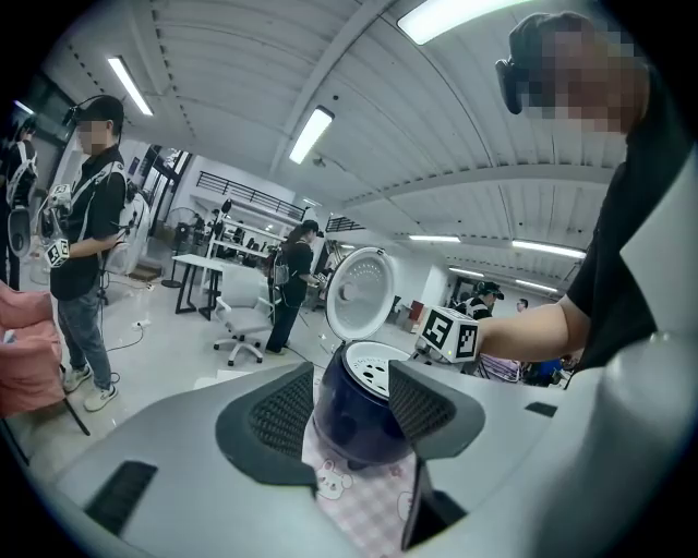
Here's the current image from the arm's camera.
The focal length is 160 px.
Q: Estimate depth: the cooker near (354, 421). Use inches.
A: approx. 9.8 in
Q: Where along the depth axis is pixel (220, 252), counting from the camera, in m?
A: approx. 3.153 m
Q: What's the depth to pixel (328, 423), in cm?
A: approx. 28.2 cm
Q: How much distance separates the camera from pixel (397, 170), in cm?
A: approx. 218.2 cm
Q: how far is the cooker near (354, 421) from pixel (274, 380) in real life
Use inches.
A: approx. 10.9 in
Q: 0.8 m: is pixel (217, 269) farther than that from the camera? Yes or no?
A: yes
